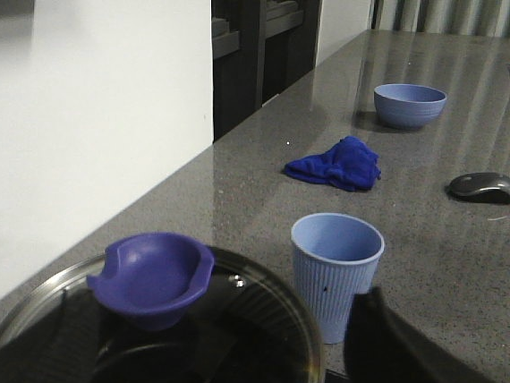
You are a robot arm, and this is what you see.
Question: Estimate the straight-line distance from the gripper tips to the pale blue ribbed cup seen at column 337, row 248. In centimetres, please. Number only.
Answer: 34.2

